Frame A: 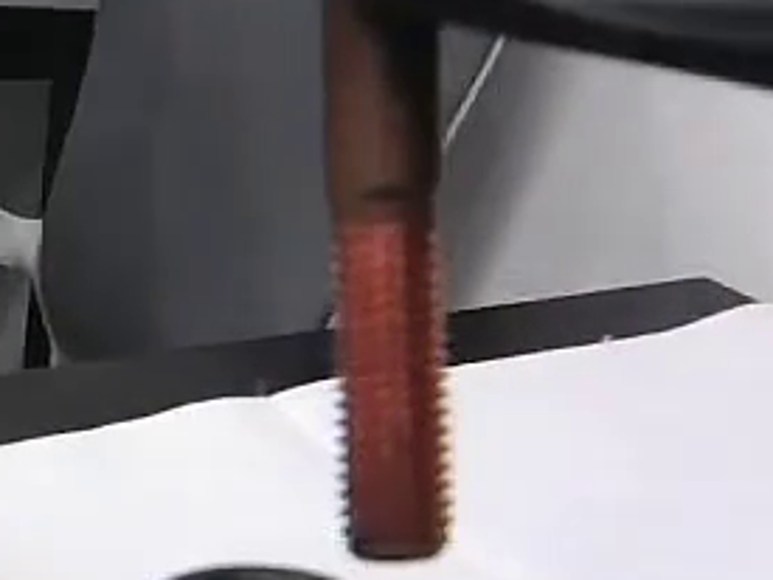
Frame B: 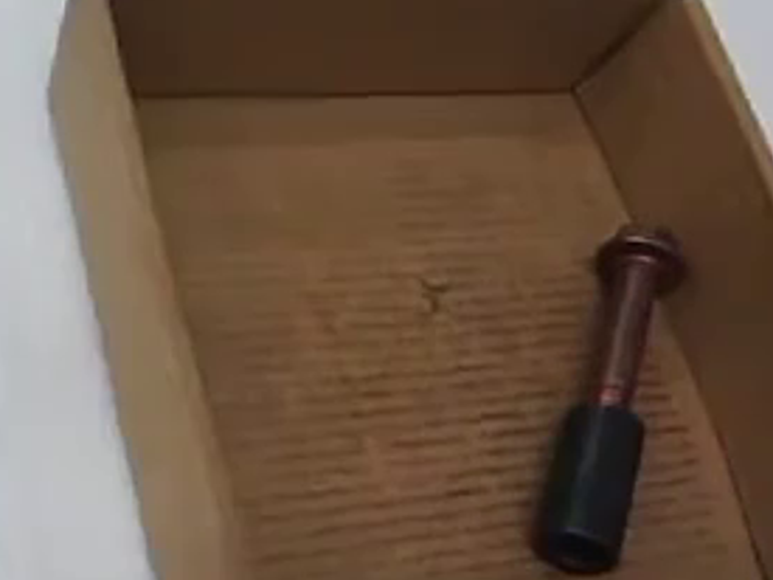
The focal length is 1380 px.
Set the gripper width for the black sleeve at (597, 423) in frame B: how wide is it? I'd say 1.8 cm.
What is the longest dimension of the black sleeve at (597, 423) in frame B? Around 3.7 cm, longest side.
